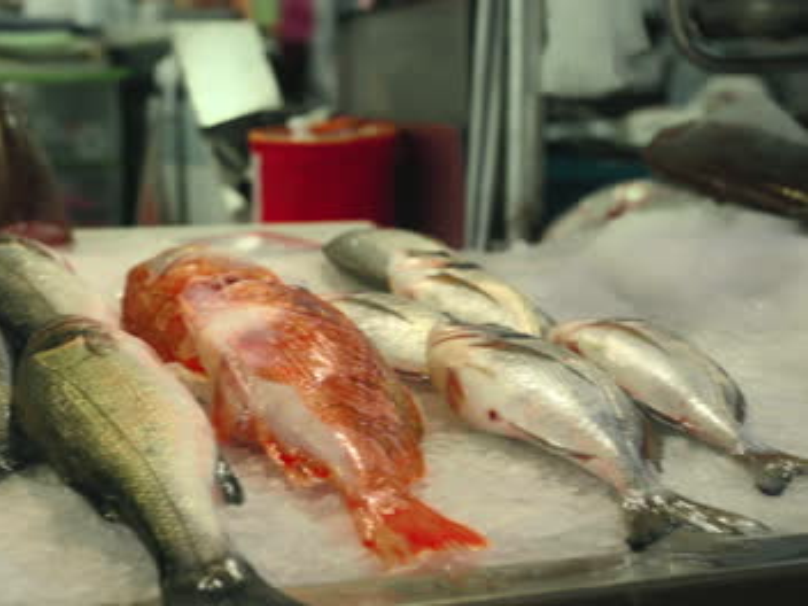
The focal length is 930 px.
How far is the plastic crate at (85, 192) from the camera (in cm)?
388.7
